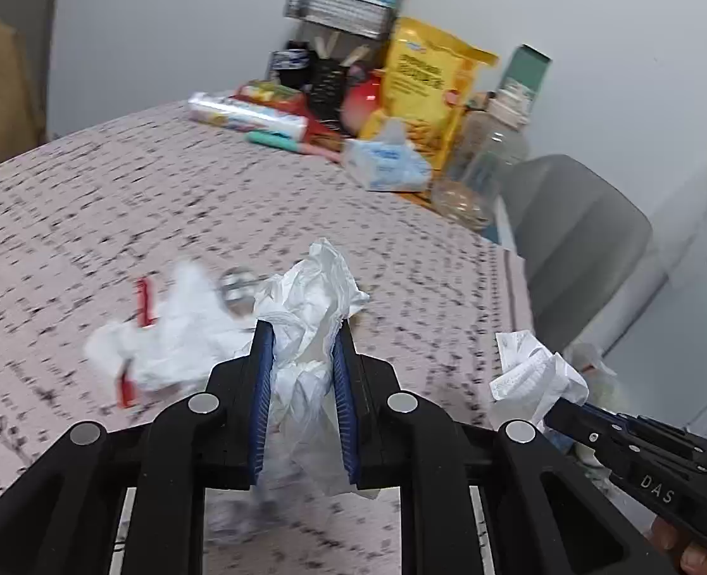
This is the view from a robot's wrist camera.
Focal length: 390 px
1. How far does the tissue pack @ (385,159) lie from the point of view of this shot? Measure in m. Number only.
0.577
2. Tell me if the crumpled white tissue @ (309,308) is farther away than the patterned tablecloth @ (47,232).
no
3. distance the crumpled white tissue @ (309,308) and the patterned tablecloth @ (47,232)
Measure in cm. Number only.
32.5
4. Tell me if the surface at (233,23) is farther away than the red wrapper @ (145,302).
yes
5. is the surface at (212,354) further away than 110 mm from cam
yes
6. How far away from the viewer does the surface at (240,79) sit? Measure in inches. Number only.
41.2
